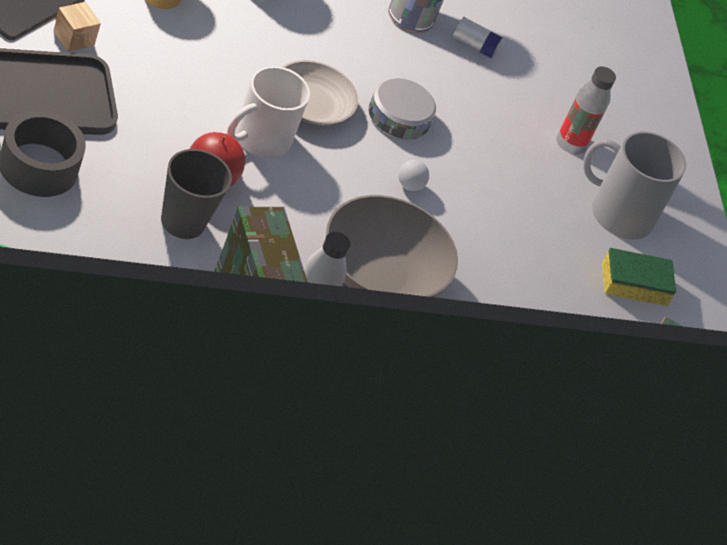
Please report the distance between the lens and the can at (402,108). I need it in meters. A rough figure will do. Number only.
3.2
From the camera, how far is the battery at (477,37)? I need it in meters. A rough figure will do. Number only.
3.3
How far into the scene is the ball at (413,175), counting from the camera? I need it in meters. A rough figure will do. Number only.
3.1
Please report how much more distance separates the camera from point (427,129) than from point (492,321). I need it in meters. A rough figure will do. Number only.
0.9
